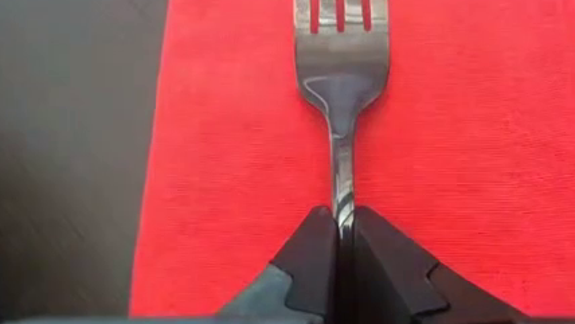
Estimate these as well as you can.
Operator: Work out which of the fork at x=337, y=43 and the surface at x=124, y=67 is closer to the camera. Answer in JSON.
Robot: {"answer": "fork at x=337, y=43"}
Operator: Could you estimate how far the surface at x=482, y=50 is from the camera, in centimetres? Answer in JSON.
Robot: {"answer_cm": 10.9}
Operator: How far off is the red napkin at x=466, y=117 from whoever took this picture, in centimetres? Answer in JSON.
Robot: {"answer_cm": 10.5}
